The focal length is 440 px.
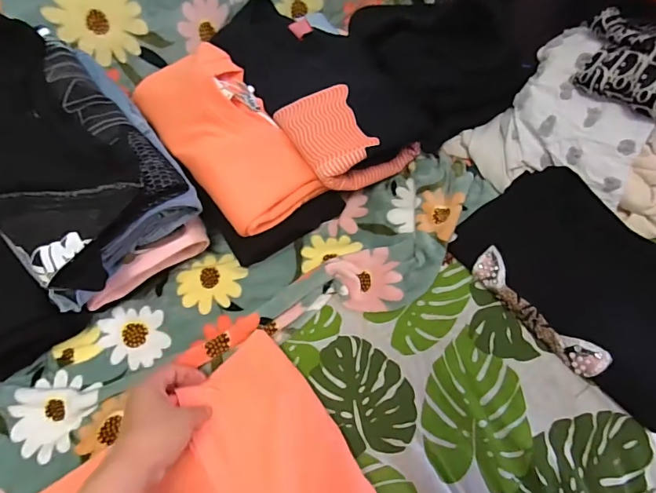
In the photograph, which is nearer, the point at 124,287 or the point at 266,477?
the point at 266,477

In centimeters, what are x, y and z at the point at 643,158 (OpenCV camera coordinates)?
(37.8, -10.5, 52.8)

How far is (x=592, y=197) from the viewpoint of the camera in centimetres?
54.2

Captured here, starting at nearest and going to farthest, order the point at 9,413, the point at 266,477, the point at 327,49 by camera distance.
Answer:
the point at 266,477 < the point at 9,413 < the point at 327,49

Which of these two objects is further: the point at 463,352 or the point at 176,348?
the point at 176,348

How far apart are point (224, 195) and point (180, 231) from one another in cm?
7.5

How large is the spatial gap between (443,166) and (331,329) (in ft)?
0.964

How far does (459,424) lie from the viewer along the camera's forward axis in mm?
474

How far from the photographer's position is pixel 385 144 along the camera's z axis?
2.058 feet

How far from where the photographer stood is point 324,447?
47.7 cm

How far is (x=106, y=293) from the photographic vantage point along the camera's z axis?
56.0 cm

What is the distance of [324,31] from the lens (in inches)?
27.52

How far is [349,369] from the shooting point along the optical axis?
0.535 metres

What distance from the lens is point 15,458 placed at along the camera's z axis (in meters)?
0.512

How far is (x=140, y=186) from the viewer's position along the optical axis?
440 millimetres

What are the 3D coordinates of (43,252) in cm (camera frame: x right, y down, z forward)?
(-28.1, 0.6, 43.6)

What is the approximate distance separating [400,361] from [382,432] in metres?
0.084

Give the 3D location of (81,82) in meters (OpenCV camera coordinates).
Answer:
(-0.286, -0.191, 0.511)

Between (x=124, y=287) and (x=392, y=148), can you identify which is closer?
(x=124, y=287)

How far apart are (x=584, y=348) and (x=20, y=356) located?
0.657 meters

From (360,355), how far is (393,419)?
0.278 ft

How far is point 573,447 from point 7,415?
25.03 inches

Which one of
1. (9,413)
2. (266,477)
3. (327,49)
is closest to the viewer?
(266,477)
